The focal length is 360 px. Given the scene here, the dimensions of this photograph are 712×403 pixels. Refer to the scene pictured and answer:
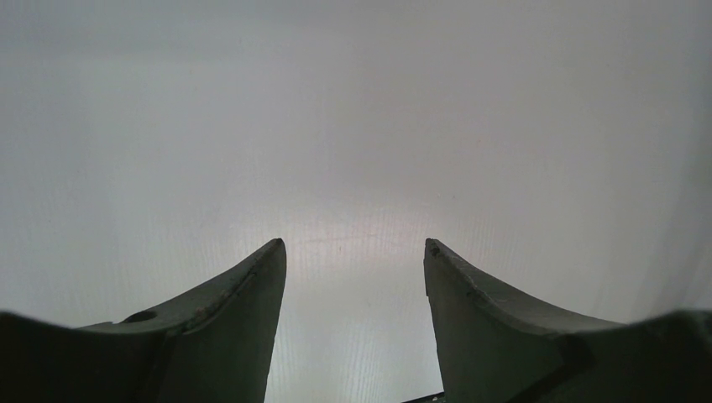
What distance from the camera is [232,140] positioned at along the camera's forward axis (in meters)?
0.234

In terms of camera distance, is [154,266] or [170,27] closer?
[170,27]

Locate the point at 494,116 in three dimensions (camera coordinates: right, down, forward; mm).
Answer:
(110, -69, 288)

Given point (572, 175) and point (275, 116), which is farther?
point (572, 175)

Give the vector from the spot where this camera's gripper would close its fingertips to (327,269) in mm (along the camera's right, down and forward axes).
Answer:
(-23, 37, 143)

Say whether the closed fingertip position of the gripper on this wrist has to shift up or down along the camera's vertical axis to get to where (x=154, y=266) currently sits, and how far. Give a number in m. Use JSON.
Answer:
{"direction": "down", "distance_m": 0.026}

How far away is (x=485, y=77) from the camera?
0.274m

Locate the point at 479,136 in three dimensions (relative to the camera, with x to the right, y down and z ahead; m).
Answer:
(0.098, -0.054, 0.291)

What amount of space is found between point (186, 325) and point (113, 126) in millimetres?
195

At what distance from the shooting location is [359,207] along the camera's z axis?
0.920ft

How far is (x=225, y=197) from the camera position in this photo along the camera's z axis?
0.245 meters

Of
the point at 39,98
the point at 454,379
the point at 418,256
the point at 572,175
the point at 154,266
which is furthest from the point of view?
the point at 572,175

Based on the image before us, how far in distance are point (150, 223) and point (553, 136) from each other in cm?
32.7

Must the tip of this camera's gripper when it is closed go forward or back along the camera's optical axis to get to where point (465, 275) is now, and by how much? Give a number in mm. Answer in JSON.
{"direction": "back", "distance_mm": 48}

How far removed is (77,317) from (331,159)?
20.5cm

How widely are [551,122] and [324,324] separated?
26.1cm

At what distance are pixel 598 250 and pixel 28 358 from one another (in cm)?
46.4

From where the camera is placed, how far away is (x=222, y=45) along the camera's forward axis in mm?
213

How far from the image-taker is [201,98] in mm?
220

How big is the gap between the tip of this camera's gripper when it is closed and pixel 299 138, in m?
0.122

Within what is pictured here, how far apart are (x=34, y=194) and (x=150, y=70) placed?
0.101 meters

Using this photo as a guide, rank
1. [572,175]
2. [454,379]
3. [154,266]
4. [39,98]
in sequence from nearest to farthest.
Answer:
[454,379], [39,98], [154,266], [572,175]

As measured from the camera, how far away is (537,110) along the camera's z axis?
299 mm

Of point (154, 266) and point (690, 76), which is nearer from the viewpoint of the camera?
point (154, 266)

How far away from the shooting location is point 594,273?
40.4 cm

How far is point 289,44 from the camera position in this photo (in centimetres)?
22.4

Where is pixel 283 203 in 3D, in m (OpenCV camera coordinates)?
(-0.054, 0.001, 0.260)
